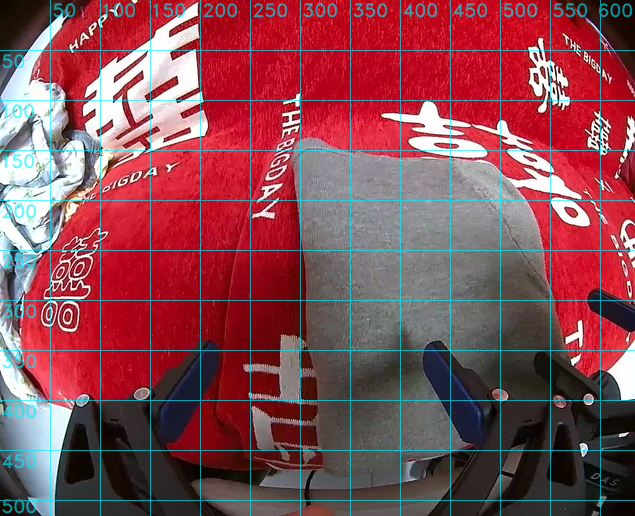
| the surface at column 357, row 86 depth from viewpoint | 0.337 metres. |
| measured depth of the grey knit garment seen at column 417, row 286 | 0.144 metres. |
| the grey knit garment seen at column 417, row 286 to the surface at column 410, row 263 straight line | 0.016 metres. |
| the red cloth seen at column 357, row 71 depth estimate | 0.312 metres. |
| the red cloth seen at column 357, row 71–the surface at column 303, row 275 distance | 0.364 metres. |
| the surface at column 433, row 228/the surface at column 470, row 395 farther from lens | The surface at column 433, row 228. |
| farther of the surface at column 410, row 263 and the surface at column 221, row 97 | The surface at column 221, row 97. |
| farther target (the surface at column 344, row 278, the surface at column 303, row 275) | The surface at column 303, row 275. |
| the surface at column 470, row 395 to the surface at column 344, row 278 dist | 0.101 metres. |
